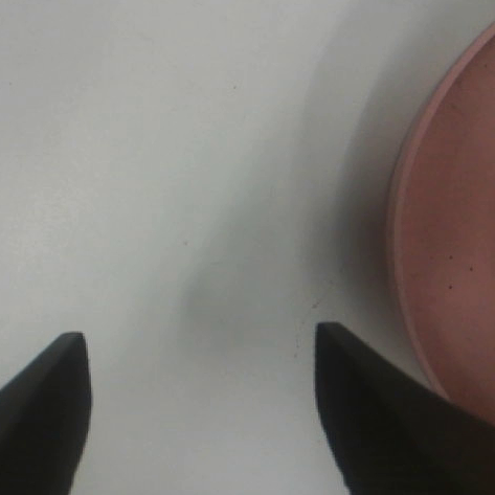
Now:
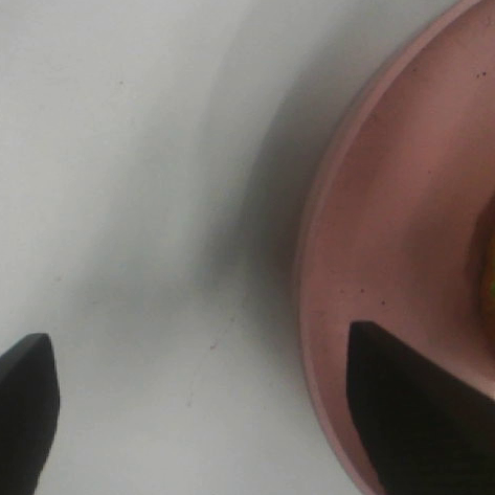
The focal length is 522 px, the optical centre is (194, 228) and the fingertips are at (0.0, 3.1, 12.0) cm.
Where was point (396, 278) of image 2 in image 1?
[482, 247]
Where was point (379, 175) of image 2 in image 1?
[459, 155]
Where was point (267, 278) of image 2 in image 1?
[362, 247]
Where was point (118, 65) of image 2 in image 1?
[232, 69]
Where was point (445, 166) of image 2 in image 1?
out of view
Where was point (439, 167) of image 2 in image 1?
out of view
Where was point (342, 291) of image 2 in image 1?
[432, 258]
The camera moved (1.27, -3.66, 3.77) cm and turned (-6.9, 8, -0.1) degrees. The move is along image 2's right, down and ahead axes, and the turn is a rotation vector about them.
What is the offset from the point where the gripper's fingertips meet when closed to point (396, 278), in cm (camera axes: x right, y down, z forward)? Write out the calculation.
Same point in image 1: (482, 247)
Lens distortion: small
With the camera's turn undone = (482, 247) rotated by (6.9, -8, 0.1) degrees = (394, 185)
Parallax in y = 185 - 278 = -93 px
Pixels from centre = 185 - 228 = -43 px
Depth = (focal length × move down - pixels from centre × move ahead) / parallax = (522 × (-3.66) - (-43) × 3.77) / (-93) = (-1910.52 - (-162.11)) / (-93) = -1748.41 / (-93) = 18.8 cm
Right of the camera = (x - centre x) × depth / focal length = (396 - 194) × 18.8 / 522 = 7.3 cm
Down from the camera = (y - centre y) × depth / focal length = (278 - 228) × 18.8 / 522 = 1.8 cm
Offset = (right, down, depth) - fingertips = (7.3, 1.8, 18.8) - (0.0, 3.1, 12.0) = (7.3, -1.3, 6.8) cm
Is that point where the fingertips would close? no
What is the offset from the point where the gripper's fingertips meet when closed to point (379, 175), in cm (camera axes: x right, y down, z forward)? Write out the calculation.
Same point in image 1: (459, 155)
Lens distortion: small
With the camera's turn undone = (459, 155) rotated by (6.9, -8, 0.1) degrees = (378, 96)
Parallax in y = 96 - 175 = -79 px
Pixels from centre = 96 - 228 = -132 px
Depth = (focal length × move down - pixels from centre × move ahead) / parallax = (522 × (-3.66) - (-132) × 3.77) / (-79) = (-1910.52 - (-497.64)) / (-79) = -1412.88 / (-79) = 17.9 cm
Right of the camera = (x - centre x) × depth / focal length = (379 - 194) × 17.9 / 522 = 6.3 cm
Down from the camera = (y - centre y) × depth / focal length = (175 - 228) × 17.9 / 522 = -1.8 cm
Offset = (right, down, depth) - fingertips = (6.3, -1.8, 17.9) - (0.0, 3.1, 12.0) = (6.3, -4.9, 5.9) cm
Is that point where the fingertips would close? no
